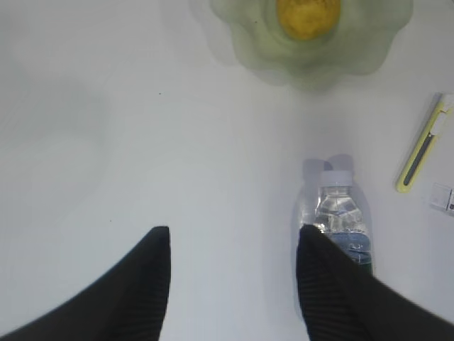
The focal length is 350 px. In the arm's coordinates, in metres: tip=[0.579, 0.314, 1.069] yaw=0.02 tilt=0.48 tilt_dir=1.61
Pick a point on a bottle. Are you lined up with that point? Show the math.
Bottle: at (338, 213)
Where the gripper would land: (233, 217)
Gap right in the picture ≈ 0.109 m
Gap up in the picture ≈ 0.007 m
Picture right, in the arm's axes = (cos(yaw), sin(yaw)) = (cos(0.02), sin(0.02)) = (1.000, 0.020)
Picture up, in the arm's axes = (-sin(yaw), cos(yaw)) = (-0.020, 1.000)
Move = gap right * picture right + gap up * picture up = 0.109 * (1.000, 0.020) + 0.007 * (-0.020, 1.000) = (0.109, 0.009) m
Target = tip + move = (0.579, 0.314) + (0.109, 0.009) = (0.688, 0.323) m
Length of the move = sqrt(0.109^2 + 0.009^2) = 0.109 m
Lined up (within 0.02 m)? 0.109 >= 0.02, so no
